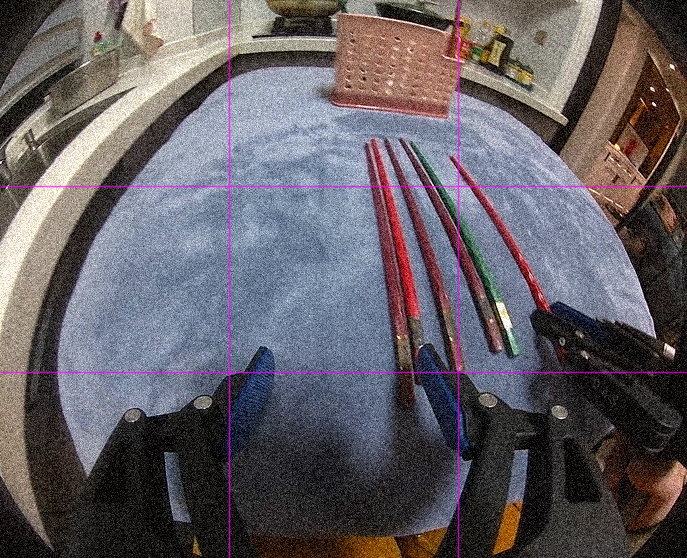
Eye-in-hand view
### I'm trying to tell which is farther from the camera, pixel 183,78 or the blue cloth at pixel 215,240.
pixel 183,78

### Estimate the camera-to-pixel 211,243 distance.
16.4 centimeters

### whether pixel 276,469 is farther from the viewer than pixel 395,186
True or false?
false

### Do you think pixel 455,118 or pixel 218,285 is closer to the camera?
pixel 218,285

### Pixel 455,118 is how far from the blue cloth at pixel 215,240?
40.0 centimeters

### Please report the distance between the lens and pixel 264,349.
11.4 centimeters

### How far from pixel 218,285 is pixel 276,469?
11.2 centimeters

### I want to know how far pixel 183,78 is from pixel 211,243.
40.5 centimeters

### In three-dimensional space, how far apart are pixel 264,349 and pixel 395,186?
17.5 centimeters

